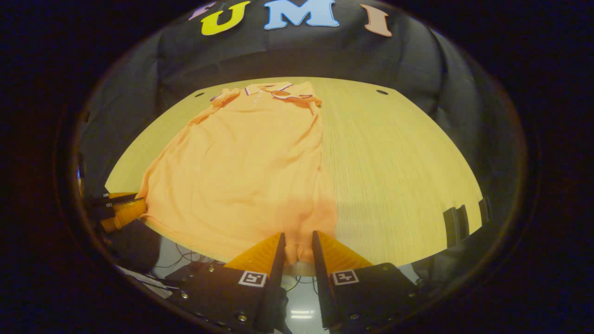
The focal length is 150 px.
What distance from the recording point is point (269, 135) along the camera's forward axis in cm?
24.5

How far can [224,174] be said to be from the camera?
18.9cm

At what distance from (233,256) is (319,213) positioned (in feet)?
0.361

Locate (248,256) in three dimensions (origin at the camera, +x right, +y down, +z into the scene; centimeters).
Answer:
(-3.6, 7.3, 9.0)

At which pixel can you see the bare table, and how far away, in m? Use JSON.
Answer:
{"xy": [399, 162], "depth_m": 0.202}

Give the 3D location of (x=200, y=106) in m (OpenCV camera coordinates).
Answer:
(-0.320, -0.240, 0.371)

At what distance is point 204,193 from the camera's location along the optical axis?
0.549 ft

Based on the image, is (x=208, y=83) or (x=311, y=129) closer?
(x=311, y=129)

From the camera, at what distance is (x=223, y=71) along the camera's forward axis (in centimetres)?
52.0

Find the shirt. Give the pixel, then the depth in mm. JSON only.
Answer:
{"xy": [241, 162], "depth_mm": 203}

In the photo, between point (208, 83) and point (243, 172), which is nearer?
point (243, 172)

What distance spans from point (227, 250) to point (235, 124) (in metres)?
0.258

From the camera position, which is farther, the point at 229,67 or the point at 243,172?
the point at 229,67

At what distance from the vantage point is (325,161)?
20.5 centimetres

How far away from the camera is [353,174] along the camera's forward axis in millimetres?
189

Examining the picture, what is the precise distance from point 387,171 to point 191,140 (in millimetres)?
357

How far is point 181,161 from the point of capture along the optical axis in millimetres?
203

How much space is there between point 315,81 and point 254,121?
403 mm

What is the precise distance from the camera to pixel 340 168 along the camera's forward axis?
196 mm
